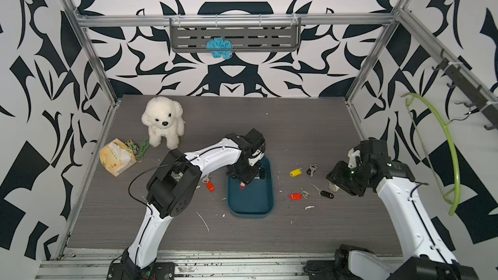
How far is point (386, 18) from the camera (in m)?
0.94
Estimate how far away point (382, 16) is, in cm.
94.3
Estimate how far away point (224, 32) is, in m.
0.95
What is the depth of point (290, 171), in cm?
97.5
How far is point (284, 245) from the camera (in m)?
0.81
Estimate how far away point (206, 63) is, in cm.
112.2
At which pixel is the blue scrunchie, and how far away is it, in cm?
(219, 47), 92.3 cm
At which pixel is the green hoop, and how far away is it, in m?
(429, 103), 0.759 m
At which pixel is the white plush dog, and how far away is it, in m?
(162, 116), 0.921 m
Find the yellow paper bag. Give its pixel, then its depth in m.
(117, 156), 0.959 m
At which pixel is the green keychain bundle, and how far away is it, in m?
(138, 150), 1.033 m
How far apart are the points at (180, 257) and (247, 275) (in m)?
0.22
